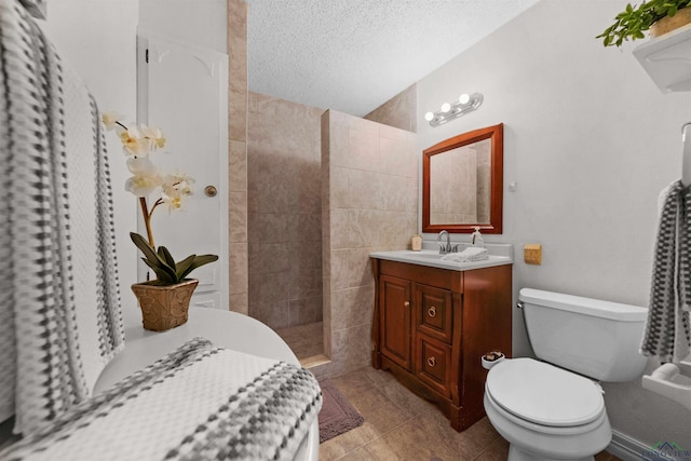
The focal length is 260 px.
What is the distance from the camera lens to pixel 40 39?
0.89ft

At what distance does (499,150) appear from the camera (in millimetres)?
1681

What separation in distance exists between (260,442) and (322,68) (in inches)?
93.1

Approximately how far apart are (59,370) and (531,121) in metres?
2.04

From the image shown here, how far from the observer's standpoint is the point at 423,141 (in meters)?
2.22

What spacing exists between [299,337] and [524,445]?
1.89 m

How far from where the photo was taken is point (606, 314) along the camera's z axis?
1.10 m

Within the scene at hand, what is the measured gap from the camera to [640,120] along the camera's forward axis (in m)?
1.17

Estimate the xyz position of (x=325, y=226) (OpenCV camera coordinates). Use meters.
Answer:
(-0.14, -0.03, 1.89)

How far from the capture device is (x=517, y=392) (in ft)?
3.37

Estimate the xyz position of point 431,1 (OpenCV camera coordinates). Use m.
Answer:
(0.48, -1.28, 1.46)

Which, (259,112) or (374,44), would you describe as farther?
(259,112)

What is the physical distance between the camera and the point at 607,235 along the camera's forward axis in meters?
1.25

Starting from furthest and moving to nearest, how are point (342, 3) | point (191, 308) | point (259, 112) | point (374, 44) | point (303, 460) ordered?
point (259, 112)
point (374, 44)
point (342, 3)
point (191, 308)
point (303, 460)

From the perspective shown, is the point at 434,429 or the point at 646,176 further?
the point at 434,429

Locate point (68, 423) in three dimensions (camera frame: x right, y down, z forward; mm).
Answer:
(-247, 173, 234)

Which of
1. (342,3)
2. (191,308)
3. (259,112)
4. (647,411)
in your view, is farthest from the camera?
(259,112)

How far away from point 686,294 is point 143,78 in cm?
199

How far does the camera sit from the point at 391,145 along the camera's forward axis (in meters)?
2.13

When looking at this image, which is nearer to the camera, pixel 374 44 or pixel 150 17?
pixel 150 17

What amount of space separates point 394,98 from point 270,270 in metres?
2.07

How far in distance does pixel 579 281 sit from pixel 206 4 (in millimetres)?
2352

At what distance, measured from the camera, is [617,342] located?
1.08 meters
